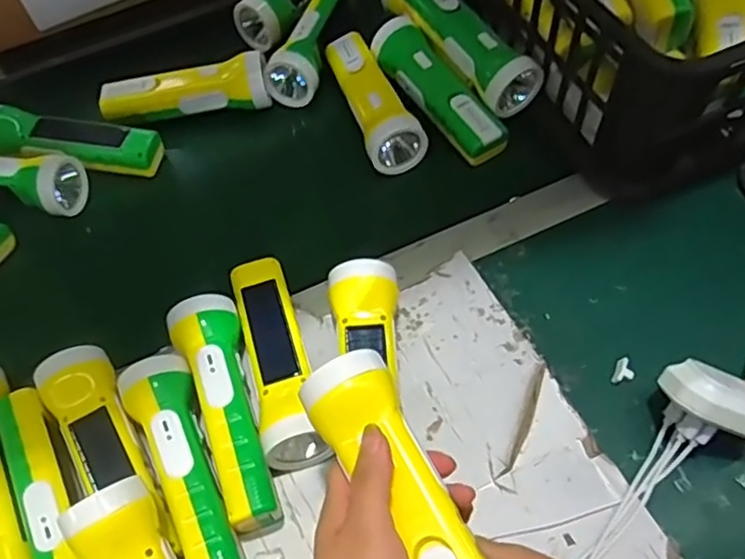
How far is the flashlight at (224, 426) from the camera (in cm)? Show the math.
Opposite edges: (196, 295), (264, 531)
Physical span ≈ 17.5 cm
Apparent span = √((264 − 196)² + (531 − 295)²) = 246 px
Focal length ≈ 630 px
Distance = focal length × physical span ÷ apparent span = 630 × 17.5 ÷ 246 = 44.8 cm
